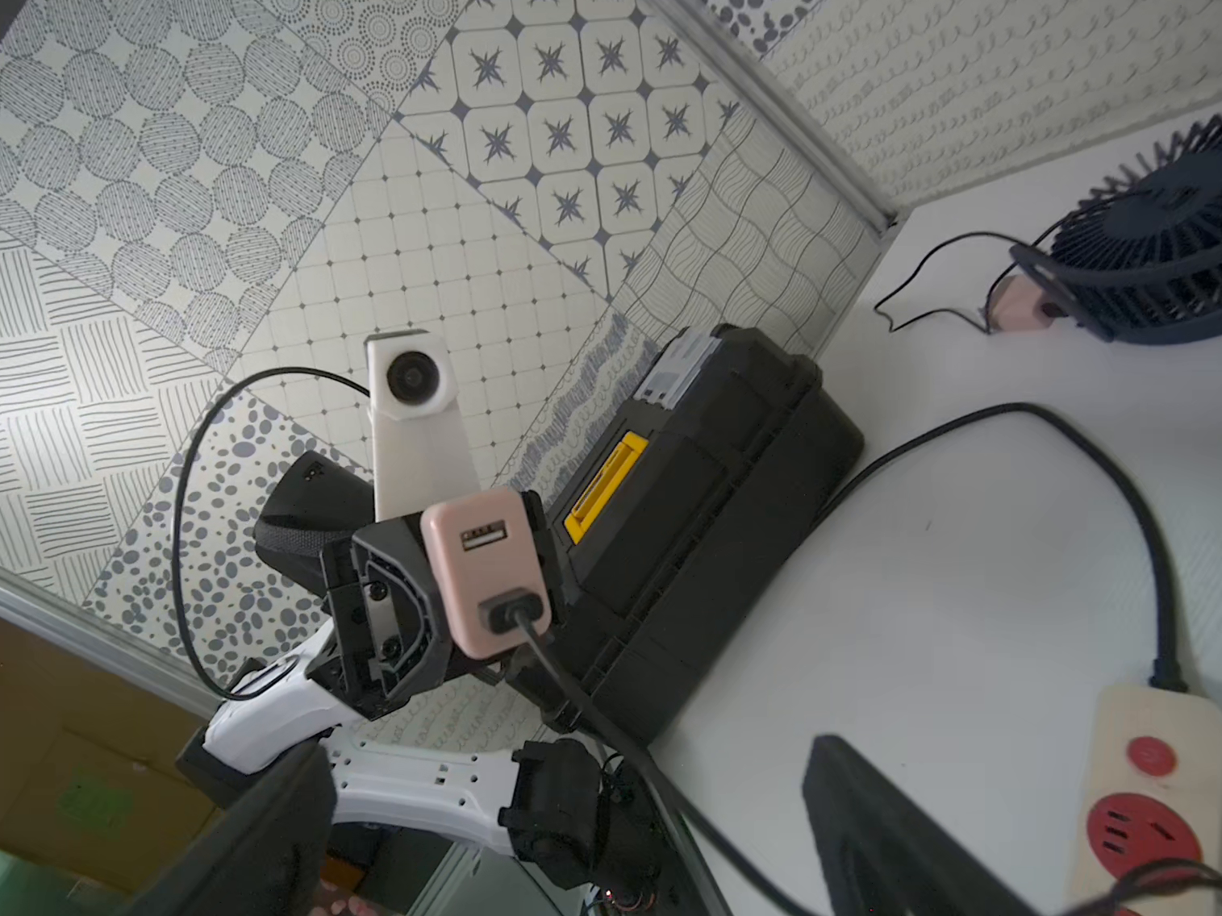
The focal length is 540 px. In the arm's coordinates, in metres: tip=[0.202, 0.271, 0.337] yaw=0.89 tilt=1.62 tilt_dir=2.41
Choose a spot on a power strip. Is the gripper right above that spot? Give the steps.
Power strip: pixel (1171, 789)
Spot straight below the gripper: below the picture
Error right in the picture ≈ 0.062 m
Error up in the picture ≈ 0.107 m
Picture right, in the arm's axes = (cos(yaw), sin(yaw)) = (cos(0.89), sin(0.89)) = (0.629, 0.777)
Picture up, in the arm's axes = (-sin(yaw), cos(yaw)) = (-0.777, 0.629)
Move = error right × picture right + error up × picture up = 0.062 × (0.629, 0.777) + 0.107 × (-0.777, 0.629) = (-0.044, 0.115) m
Target = tip + move = (0.202, 0.271) + (-0.044, 0.115) = (0.158, 0.386) m
Length of the move = √((-0.044)² + 0.115²) = 0.123 m
Lined up (within 0.02 m)? 0.123 ≥ 0.02, so no
